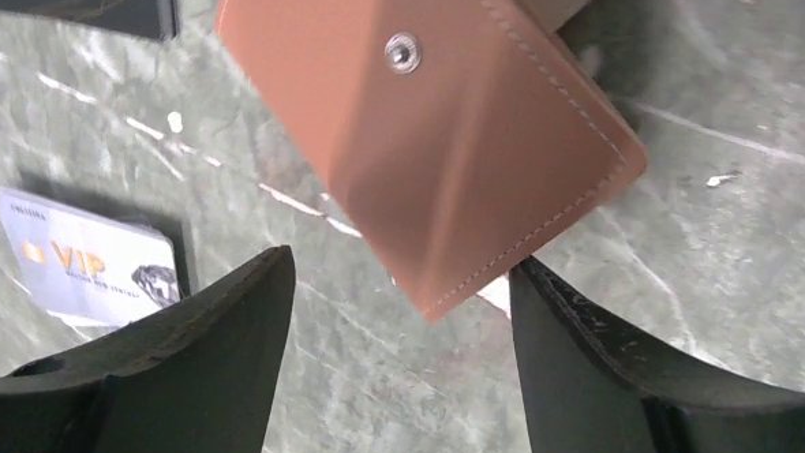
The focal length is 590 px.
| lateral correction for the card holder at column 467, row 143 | right |
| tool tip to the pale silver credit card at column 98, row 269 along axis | 4.6 cm |
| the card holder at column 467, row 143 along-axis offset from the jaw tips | 1.1 cm |
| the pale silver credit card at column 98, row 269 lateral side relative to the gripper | left |
